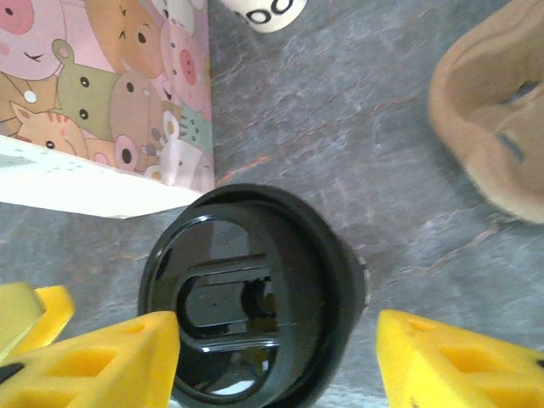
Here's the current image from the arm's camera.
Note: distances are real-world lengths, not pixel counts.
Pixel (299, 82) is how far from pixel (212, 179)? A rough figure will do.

~0.10 m

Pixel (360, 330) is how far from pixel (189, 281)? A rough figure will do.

~0.13 m

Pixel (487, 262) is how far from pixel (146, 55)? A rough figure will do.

~0.25 m

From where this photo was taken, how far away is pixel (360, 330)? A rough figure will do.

~0.21 m

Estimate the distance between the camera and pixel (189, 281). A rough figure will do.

~0.12 m

